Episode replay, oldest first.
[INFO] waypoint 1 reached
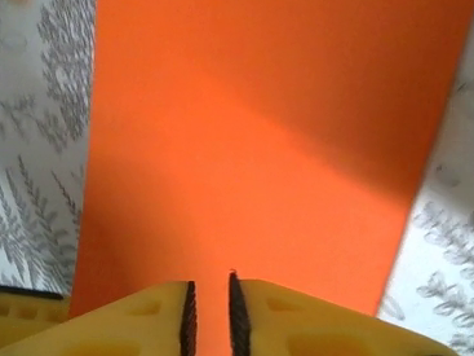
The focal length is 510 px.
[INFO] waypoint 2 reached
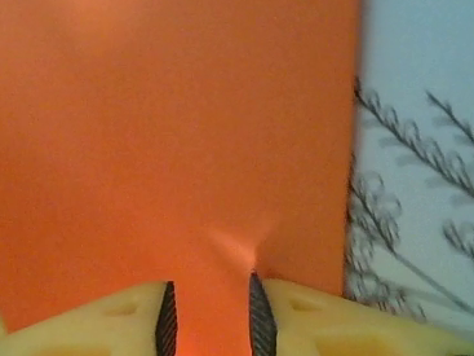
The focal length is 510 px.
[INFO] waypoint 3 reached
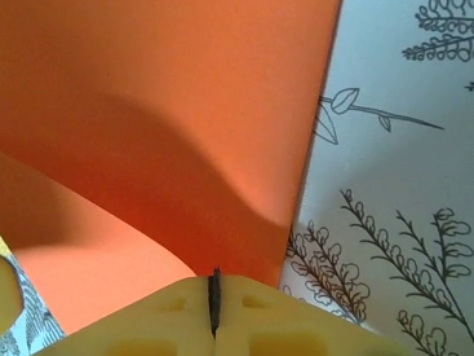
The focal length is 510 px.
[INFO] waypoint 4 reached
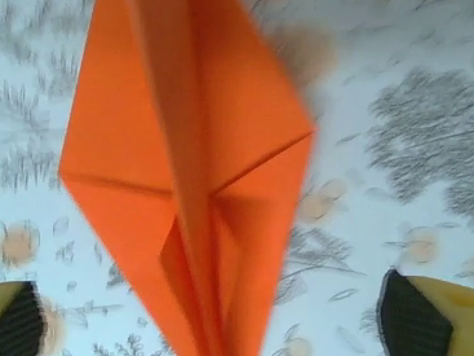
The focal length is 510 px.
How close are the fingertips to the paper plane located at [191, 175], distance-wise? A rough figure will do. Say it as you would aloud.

eleven centimetres

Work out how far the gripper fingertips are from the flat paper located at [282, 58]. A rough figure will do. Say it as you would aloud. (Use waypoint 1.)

five centimetres

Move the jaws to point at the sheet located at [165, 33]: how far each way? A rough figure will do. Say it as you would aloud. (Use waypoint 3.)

left by one centimetre and up by four centimetres

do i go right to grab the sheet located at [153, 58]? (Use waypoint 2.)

no

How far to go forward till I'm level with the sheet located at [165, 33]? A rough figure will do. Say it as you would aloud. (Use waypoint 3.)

three centimetres

